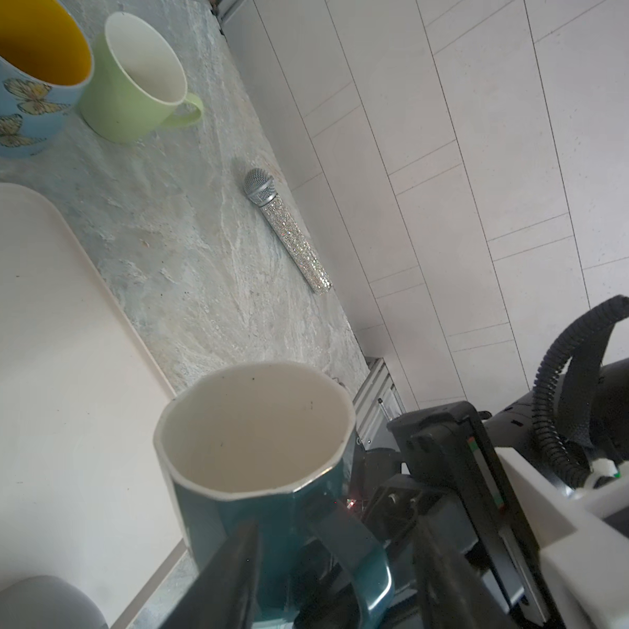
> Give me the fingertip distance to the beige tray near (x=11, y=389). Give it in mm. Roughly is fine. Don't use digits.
Three hundred forty-eight millimetres
